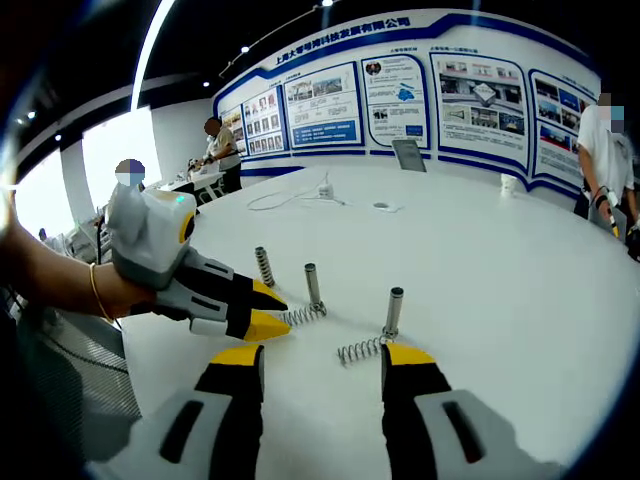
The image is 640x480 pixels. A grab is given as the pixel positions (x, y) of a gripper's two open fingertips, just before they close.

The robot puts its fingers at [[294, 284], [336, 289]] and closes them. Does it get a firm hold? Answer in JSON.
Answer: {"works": true}

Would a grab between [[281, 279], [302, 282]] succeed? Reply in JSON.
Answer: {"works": false, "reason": "misses"}

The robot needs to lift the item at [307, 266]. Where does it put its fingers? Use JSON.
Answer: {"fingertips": [[307, 299], [320, 280]]}

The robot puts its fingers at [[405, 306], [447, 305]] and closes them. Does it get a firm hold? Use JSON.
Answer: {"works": false, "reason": "misses"}

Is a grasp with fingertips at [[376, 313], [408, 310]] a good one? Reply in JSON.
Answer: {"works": true}

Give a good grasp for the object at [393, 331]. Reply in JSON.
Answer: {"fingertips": [[367, 324], [416, 306]]}

